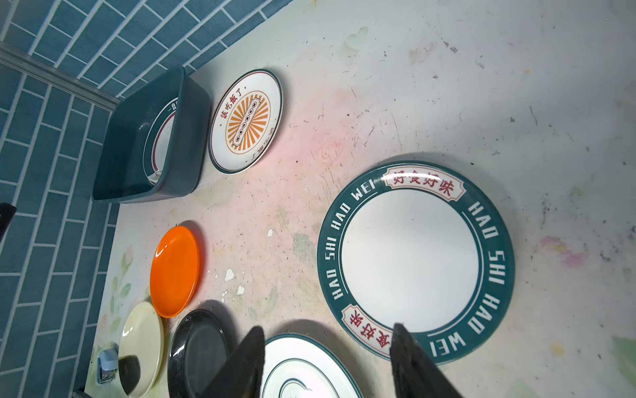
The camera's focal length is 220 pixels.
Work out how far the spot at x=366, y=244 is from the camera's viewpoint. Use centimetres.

25.3

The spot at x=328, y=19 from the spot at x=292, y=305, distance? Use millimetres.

410

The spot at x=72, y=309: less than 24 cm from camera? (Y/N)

N

